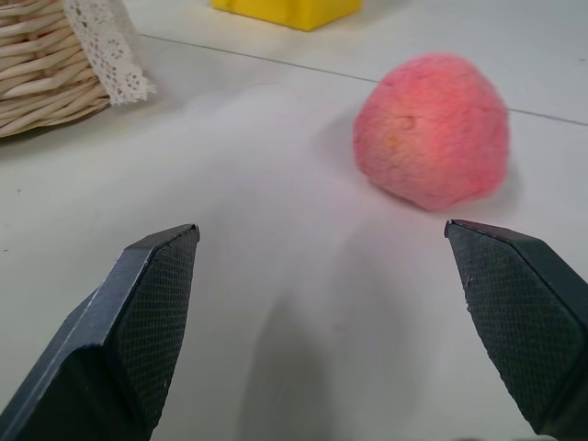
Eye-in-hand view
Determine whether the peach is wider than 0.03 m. Yes.
